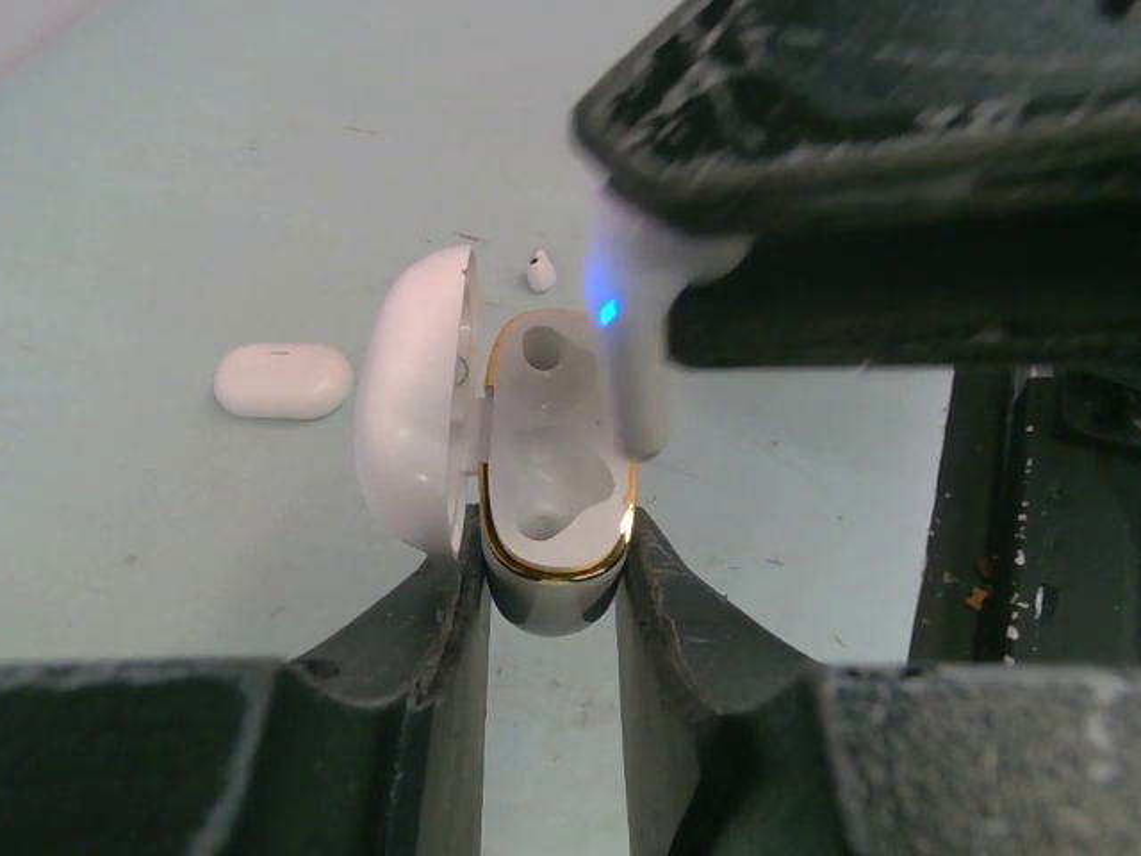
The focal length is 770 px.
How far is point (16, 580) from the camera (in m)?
0.335
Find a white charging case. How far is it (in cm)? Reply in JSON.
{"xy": [521, 436], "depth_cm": 11.6}
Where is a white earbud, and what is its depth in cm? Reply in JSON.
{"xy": [646, 259], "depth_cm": 6.0}
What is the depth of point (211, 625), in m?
0.317
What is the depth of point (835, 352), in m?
0.068
